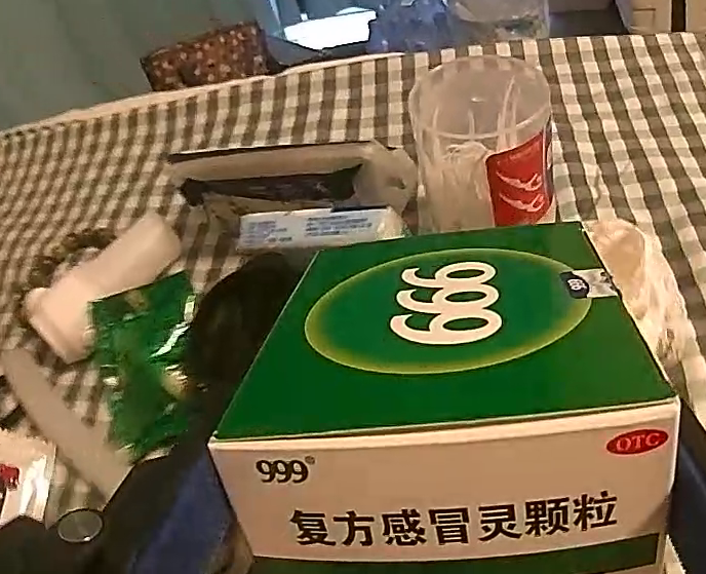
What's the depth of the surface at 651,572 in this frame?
The surface at 651,572 sits about 0.093 m away.

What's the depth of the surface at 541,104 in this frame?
The surface at 541,104 sits about 0.240 m away.

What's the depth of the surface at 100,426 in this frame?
The surface at 100,426 sits about 0.298 m away.

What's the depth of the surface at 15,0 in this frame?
The surface at 15,0 sits about 0.979 m away.

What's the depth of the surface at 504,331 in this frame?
The surface at 504,331 sits about 0.113 m away.

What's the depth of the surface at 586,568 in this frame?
The surface at 586,568 sits about 0.094 m away.

